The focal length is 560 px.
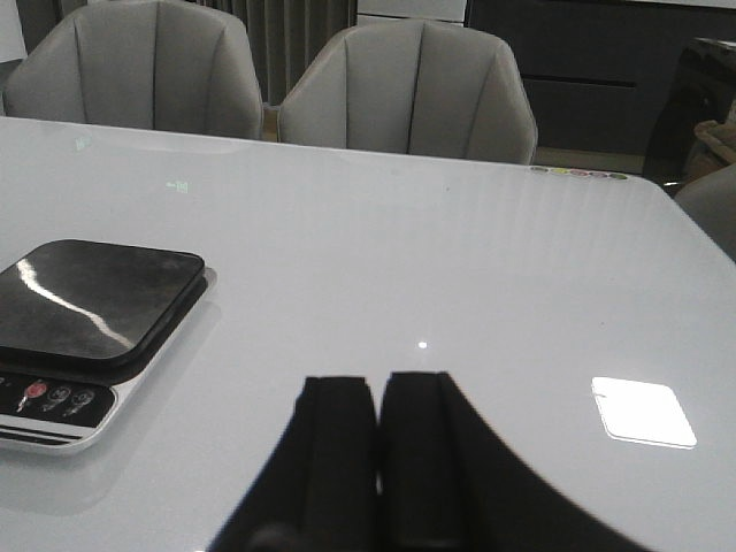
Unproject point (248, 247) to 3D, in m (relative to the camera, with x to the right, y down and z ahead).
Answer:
(-0.115, -0.015, 0.565)

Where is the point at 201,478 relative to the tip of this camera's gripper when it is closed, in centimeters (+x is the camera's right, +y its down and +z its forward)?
(-9.2, 8.7, 19.7)

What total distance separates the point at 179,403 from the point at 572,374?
27.4 cm

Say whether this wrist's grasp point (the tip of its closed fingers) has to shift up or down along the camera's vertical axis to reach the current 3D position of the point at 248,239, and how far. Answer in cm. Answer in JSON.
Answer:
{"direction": "up", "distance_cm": 5.5}

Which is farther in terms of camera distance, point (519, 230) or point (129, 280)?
point (519, 230)

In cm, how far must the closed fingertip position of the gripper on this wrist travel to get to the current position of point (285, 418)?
25.6

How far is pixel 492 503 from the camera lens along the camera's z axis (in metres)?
0.073

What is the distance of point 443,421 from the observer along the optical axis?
0.303 ft

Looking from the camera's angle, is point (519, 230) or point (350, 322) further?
point (519, 230)

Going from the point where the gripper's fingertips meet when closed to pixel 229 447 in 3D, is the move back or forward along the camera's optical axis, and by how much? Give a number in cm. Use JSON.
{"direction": "forward", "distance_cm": 21.7}

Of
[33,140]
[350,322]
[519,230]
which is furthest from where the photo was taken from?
[33,140]

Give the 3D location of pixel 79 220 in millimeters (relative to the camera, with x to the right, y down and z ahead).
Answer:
(-299, -45, 600)

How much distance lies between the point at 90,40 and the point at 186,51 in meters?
0.190

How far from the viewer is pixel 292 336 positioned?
1.428 feet

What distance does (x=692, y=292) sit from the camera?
53.5 centimetres

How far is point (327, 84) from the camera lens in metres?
1.096

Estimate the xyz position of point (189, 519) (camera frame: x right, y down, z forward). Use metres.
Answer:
(-0.090, 0.131, 0.292)

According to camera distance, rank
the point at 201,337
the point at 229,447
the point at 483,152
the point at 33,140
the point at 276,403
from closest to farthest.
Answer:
the point at 229,447 < the point at 276,403 < the point at 201,337 < the point at 33,140 < the point at 483,152

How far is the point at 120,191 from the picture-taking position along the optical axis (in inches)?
26.55

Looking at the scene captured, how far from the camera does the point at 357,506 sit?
7.3 centimetres

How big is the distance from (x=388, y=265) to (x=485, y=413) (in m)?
0.209

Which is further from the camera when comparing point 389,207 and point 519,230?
point 389,207

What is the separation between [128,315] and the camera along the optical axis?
378mm

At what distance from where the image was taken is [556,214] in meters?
0.688

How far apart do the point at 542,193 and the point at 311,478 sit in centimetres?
72.3

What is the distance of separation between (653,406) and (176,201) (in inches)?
20.58

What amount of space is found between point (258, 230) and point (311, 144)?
53.7 cm
